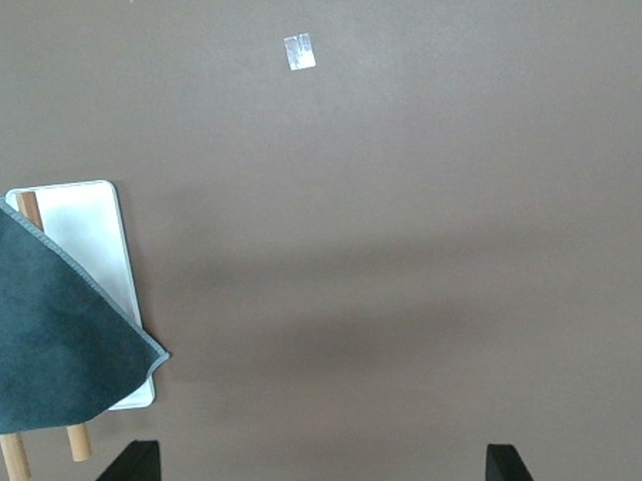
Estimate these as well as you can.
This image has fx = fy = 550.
From the look of it, the surface at (419,169) is fifty-four centimetres from the camera.
The surface at (638,395) lies at roughly fifty-seven centimetres from the camera.
The range from the camera to the surface at (499,439) is fifty-nine centimetres.
The picture puts the surface at (125,190) at a depth of fifty-seven centimetres.
Looking through the camera, the surface at (44,44) is about fifty-four centimetres away.
